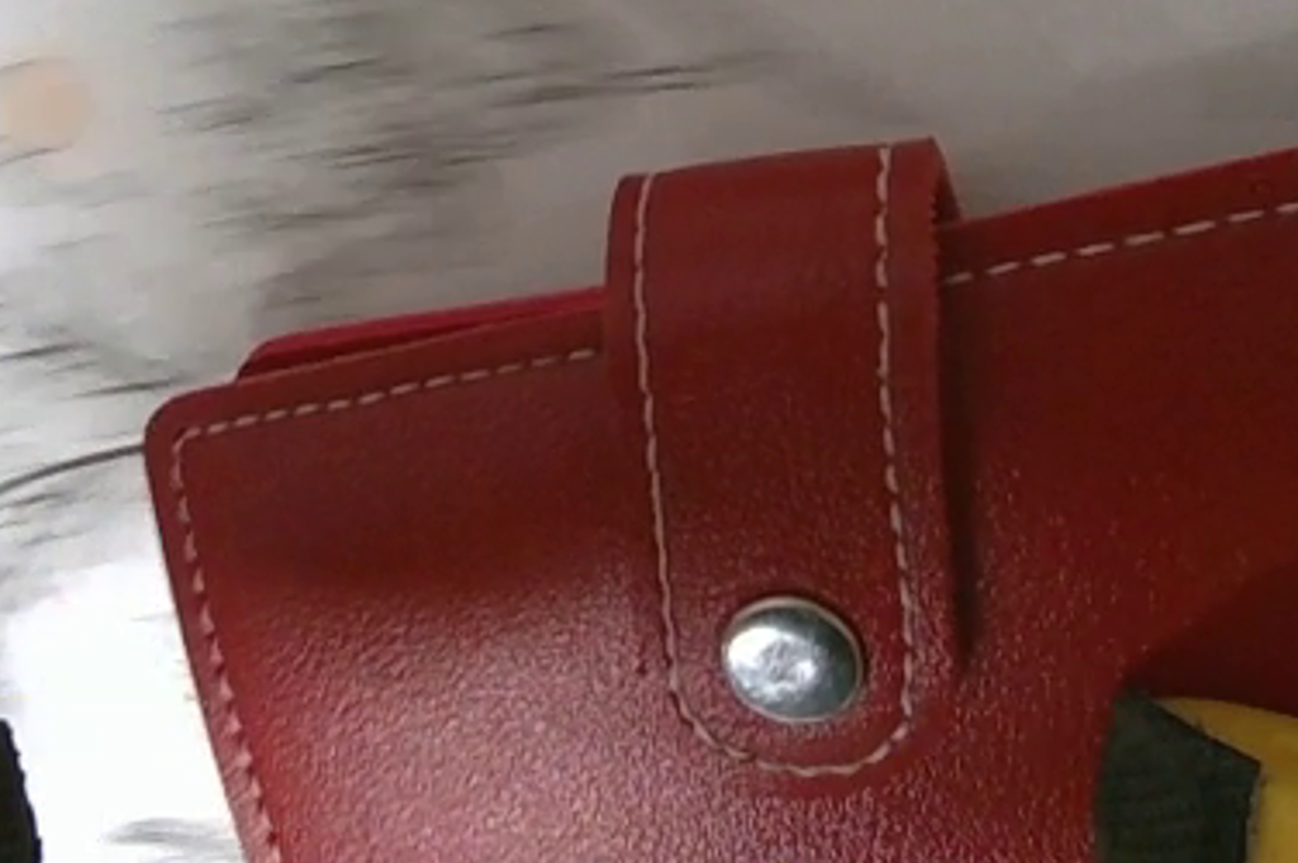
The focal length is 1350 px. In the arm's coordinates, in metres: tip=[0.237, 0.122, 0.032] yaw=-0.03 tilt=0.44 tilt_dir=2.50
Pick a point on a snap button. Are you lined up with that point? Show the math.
Snap button: at (792, 654)
Going straight down, the gripper lands at: (582, 750)
Gap right in the picture ≈ 0.016 m
Gap up in the picture ≈ 0.010 m
Picture right, in the arm's axes = (cos(yaw), sin(yaw)) = (cos(-0.03), sin(-0.03)) = (1.000, -0.030)
Picture up, in the arm's axes = (-sin(yaw), cos(yaw)) = (0.030, 1.000)
Move = gap right × picture right + gap up × picture up = 0.016 × (1.000, -0.030) + 0.010 × (0.030, 1.000) = (0.016, 0.010) m
Target = tip + move = (0.237, 0.122) + (0.016, 0.010) = (0.253, 0.132) m
Length of the move = √(0.016² + 0.010²) = 0.019 m
Lined up (within 0.02 m)? 0.019 < 0.02, so yes
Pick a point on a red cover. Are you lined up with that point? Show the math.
Red cover: at (1268, 433)
Going straight down, the gripper lands at: (582, 750)
Gap right in the picture ≈ 0.043 m
Gap up in the picture ≈ 0.026 m
Picture right, in the arm's axes = (cos(yaw), sin(yaw)) = (cos(-0.03), sin(-0.03)) = (1.000, -0.030)
Picture up, in the arm's axes = (-sin(yaw), cos(yaw)) = (0.030, 1.000)
Move = gap right × picture right + gap up × picture up = 0.043 × (1.000, -0.030) + 0.026 × (0.030, 1.000) = (0.044, 0.025) m
Target = tip + move = (0.237, 0.122) + (0.044, 0.025) = (0.281, 0.147) m
Length of the move = √(0.044² + 0.025²) = 0.051 m
Lined up (within 0.02 m)? 0.051 ≥ 0.02, so no
